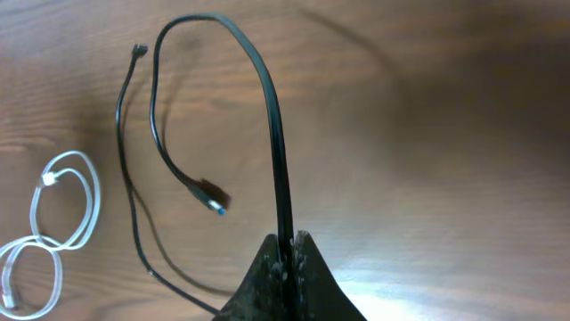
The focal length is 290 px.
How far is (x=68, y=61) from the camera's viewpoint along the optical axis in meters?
0.39

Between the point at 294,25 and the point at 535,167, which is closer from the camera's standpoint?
the point at 535,167

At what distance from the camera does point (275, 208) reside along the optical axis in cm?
25.0

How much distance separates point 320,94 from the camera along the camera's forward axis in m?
0.25

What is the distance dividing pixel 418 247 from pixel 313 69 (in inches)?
6.50

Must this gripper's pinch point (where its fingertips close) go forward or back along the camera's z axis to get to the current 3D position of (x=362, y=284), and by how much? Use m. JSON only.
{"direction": "forward", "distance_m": 0.122}

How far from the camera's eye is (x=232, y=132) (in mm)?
276

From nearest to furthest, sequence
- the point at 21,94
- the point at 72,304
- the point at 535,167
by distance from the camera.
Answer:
the point at 535,167 → the point at 72,304 → the point at 21,94

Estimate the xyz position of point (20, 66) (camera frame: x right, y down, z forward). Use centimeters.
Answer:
(-38.9, -13.7, 42.4)

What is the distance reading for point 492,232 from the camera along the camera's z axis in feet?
0.63

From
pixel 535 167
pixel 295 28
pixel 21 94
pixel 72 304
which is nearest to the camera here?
pixel 535 167

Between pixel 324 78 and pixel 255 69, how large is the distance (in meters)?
0.07

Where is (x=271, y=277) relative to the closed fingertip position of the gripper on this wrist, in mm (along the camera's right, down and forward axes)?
(-2, -7, -28)

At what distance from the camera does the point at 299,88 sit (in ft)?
0.84

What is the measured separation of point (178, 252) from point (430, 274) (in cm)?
22.0

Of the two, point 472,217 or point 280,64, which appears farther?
point 280,64

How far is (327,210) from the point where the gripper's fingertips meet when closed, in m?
0.14

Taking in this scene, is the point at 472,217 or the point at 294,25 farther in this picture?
the point at 294,25

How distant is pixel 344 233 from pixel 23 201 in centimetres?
42.0

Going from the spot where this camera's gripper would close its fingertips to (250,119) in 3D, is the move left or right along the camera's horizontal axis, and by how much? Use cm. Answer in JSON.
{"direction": "left", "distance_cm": 2.9}

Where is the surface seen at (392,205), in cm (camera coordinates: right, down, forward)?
(8.3, 3.5, 21.7)

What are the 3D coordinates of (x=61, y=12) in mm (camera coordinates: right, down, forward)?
(-314, -207, 406)

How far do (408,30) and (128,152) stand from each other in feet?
0.99

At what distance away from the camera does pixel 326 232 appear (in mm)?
232

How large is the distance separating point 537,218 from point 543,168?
0.03 meters

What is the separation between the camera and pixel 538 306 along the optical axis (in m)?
0.18

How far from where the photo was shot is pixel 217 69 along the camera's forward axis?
0.959 feet
